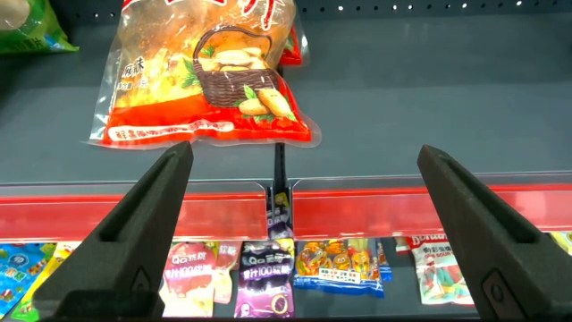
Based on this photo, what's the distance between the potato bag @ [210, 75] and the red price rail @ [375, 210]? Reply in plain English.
roughly 8.5 in
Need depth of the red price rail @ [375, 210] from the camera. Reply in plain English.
11.2 in, roughly.
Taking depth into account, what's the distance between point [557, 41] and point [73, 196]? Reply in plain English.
The distance is about 25.2 in.
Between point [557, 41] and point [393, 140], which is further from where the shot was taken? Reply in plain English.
Point [557, 41], I'd say.
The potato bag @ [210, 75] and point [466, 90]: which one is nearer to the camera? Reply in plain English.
The potato bag @ [210, 75] is closer.
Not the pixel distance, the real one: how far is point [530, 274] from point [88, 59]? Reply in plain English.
It's about 21.3 in.
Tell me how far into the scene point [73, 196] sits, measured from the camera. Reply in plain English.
Maybe 11.2 in.
